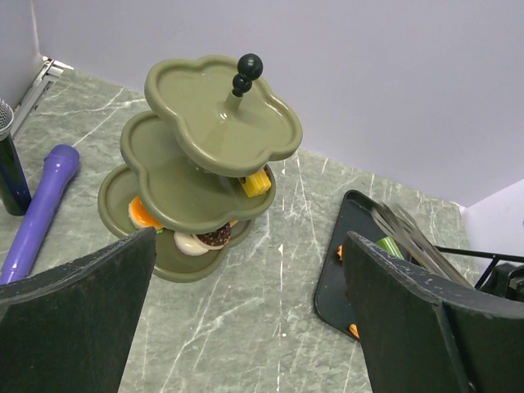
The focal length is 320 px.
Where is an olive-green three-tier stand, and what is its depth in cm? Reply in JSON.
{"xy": [210, 133], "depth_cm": 37.1}
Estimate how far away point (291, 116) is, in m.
0.45
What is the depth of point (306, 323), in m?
0.59
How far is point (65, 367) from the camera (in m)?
0.08
